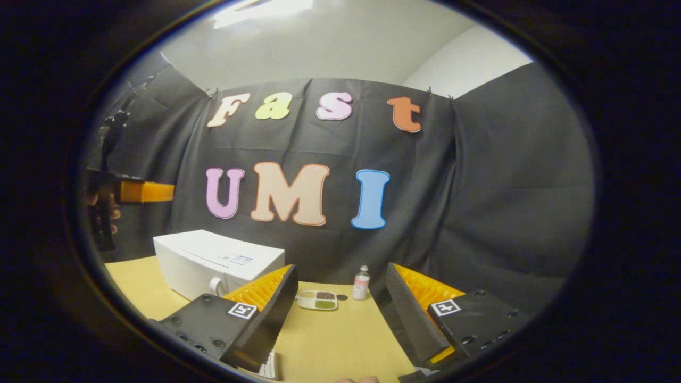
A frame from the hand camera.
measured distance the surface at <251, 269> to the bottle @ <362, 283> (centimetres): 47
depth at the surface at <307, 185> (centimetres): 79
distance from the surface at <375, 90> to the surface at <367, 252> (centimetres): 104
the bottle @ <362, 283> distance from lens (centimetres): 64
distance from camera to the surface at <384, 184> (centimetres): 79
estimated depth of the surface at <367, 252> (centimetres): 79
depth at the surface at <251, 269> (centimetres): 37
